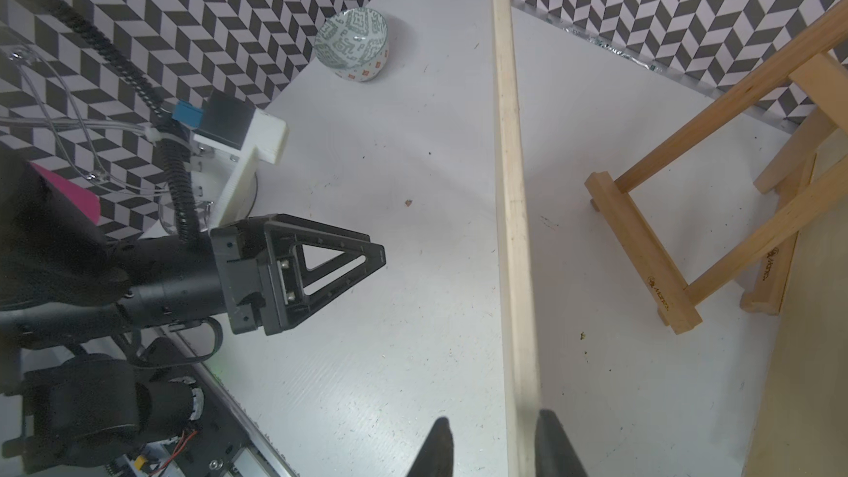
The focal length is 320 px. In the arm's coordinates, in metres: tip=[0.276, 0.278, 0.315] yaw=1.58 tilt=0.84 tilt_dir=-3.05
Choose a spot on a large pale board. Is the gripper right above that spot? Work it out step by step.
Large pale board: at (838, 348)
Going straight down, the gripper lands at: (491, 392)
Error right in the image ≈ 0.290 m
Error up in the image ≈ 0.037 m
Image right, in the arm's axes = (cos(yaw), sin(yaw)) = (cos(1.58), sin(1.58)) = (-0.009, 1.000)
Image up, in the arm's axes = (-sin(yaw), cos(yaw)) = (-1.000, -0.009)
Move = error right * image right + error up * image up = 0.290 * (-0.009, 1.000) + 0.037 * (-1.000, -0.009) = (-0.040, 0.290) m
Target = tip + move = (0.276, 0.278) + (-0.040, 0.290) = (0.236, 0.568) m
Length of the move = sqrt((-0.040)^2 + 0.290^2) = 0.293 m
Lined up (within 0.02 m)? 0.293 >= 0.02, so no
